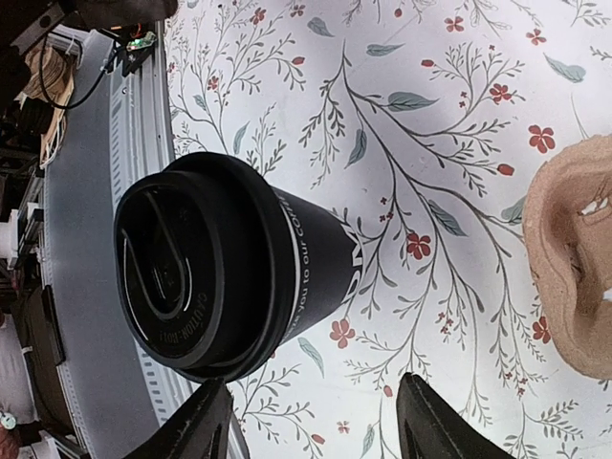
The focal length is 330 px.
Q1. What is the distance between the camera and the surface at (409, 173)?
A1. roughly 7.2 inches

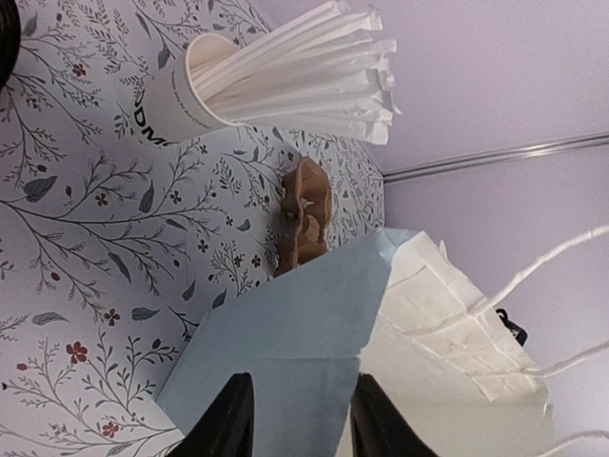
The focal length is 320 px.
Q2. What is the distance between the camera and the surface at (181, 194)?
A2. roughly 13.1 inches

